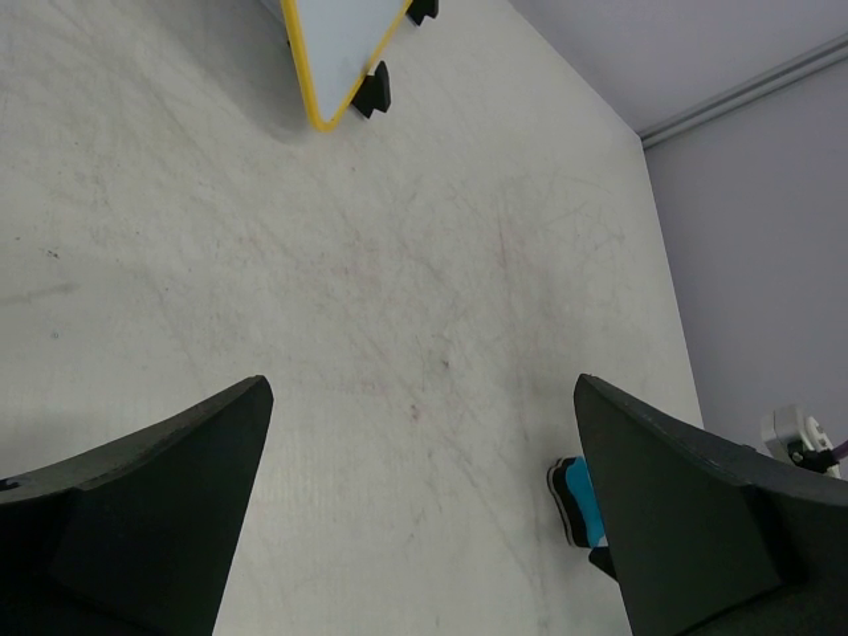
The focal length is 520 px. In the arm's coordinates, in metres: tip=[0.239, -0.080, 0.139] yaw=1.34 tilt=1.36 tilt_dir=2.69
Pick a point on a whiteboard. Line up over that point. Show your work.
Whiteboard: pixel (337, 36)
Going straight down, the gripper lands at: (212, 438)
Offset right in the picture: about 0.014 m
Offset up in the picture: about 0.224 m
Picture right, in the arm's axes = (cos(yaw), sin(yaw)) = (cos(1.34), sin(1.34)) = (0.229, 0.973)
Picture up, in the arm's axes = (-sin(yaw), cos(yaw)) = (-0.973, 0.229)
Move = offset right * picture right + offset up * picture up = 0.014 * (0.229, 0.973) + 0.224 * (-0.973, 0.229) = (-0.215, 0.065) m
New position = tip + move = (0.239, -0.080) + (-0.215, 0.065) = (0.024, -0.015) m
Distance to move = sqrt((-0.215)^2 + 0.065^2) = 0.225 m
Lined up before the move (within 0.02 m)? 0.225 >= 0.02, so no
